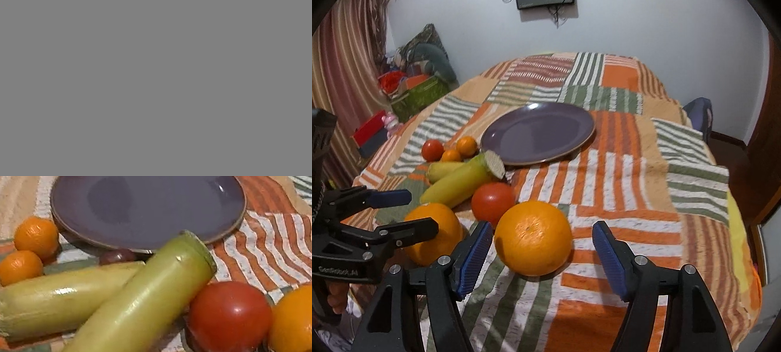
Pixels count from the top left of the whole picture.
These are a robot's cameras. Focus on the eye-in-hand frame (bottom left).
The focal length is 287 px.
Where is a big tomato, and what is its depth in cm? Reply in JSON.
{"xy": [229, 319], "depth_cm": 15.7}
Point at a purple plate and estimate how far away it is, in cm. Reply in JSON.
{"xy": [149, 195], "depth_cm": 27.9}
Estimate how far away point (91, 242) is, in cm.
21.5
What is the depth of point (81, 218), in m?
0.239
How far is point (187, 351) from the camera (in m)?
0.177
